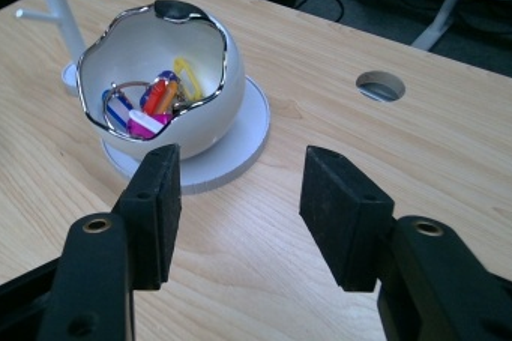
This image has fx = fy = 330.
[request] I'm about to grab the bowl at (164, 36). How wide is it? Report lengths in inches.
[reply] 4.9
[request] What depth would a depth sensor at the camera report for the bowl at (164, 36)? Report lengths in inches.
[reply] 12.0
